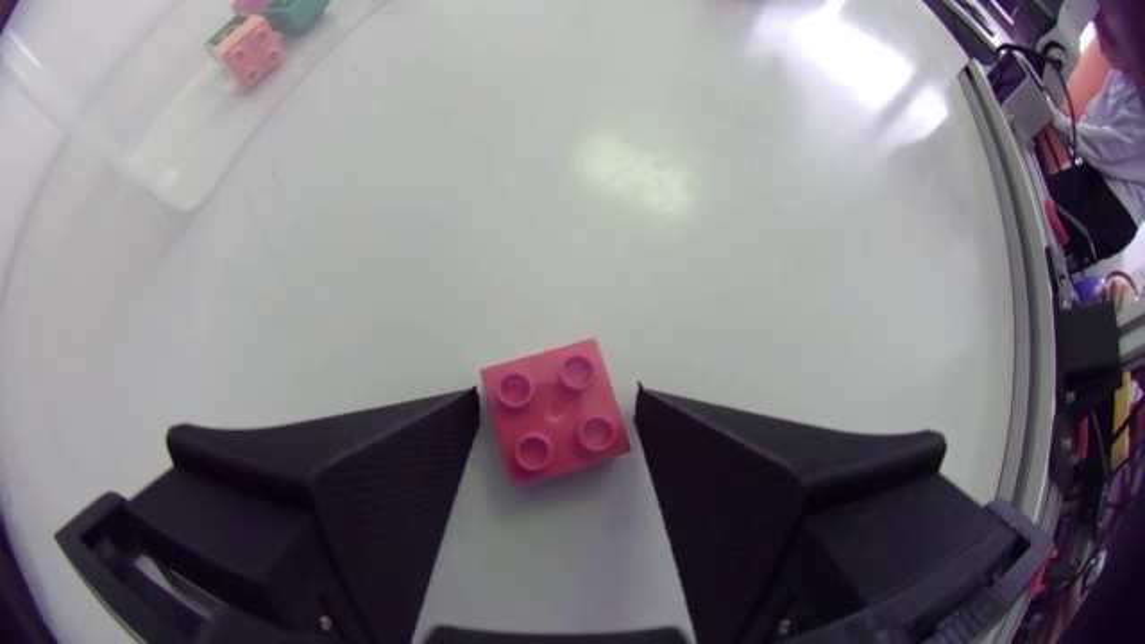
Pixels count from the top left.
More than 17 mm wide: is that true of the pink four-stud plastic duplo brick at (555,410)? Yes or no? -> yes
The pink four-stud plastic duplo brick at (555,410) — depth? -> The camera sees the pink four-stud plastic duplo brick at (555,410) at a depth of 101 mm.
